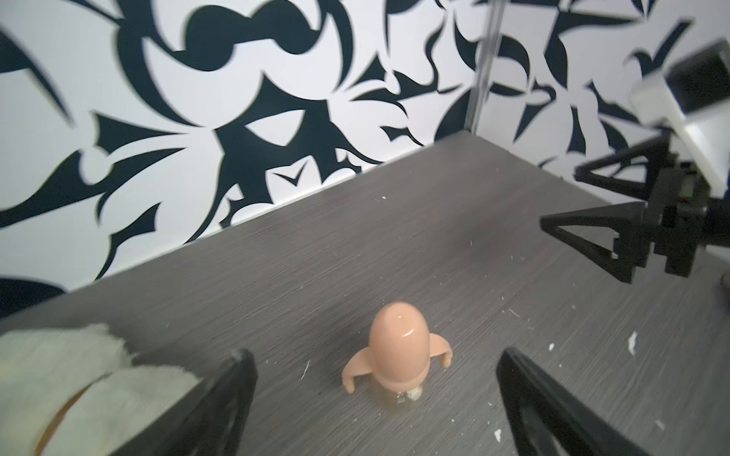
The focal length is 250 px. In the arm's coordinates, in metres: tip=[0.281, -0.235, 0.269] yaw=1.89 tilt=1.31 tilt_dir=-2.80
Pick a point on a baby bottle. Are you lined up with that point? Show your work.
Baby bottle: at (398, 352)
Going straight down, the gripper lands: below the picture
Offset right in the picture ≈ 0.016 m
Offset up in the picture ≈ 0.056 m
Picture right, in the arm's axes = (cos(yaw), sin(yaw)) = (cos(1.89), sin(1.89)) = (-0.314, 0.949)
Picture up, in the arm's axes = (-sin(yaw), cos(yaw)) = (-0.949, -0.314)
Move = offset right * picture right + offset up * picture up = 0.016 * (-0.314, 0.949) + 0.056 * (-0.949, -0.314) = (-0.058, -0.002) m
Goal = tip + move = (0.281, -0.235) + (-0.058, -0.002) = (0.223, -0.237) m
Distance to move = sqrt((-0.058)^2 + (-0.002)^2) = 0.058 m
Lined up (within 0.02 m)? 0.058 >= 0.02, so no
